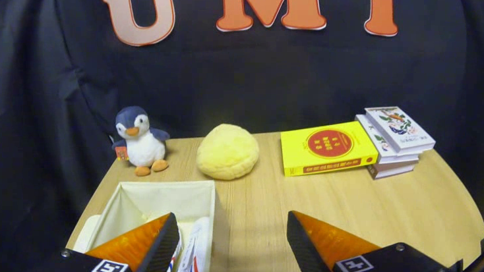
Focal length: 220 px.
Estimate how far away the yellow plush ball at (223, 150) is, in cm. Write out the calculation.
True span ≈ 15.0 cm
Edge pixels: (202, 140), (253, 165)
Span in the image = √((253 − 202)² + (165 − 140)²) = 57 px
Depth = focal length × true span / span in the image = 220 × 15.0 / 57 = 57.9 cm
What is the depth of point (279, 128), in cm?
81.3
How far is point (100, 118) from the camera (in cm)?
87.6
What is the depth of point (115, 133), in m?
0.928
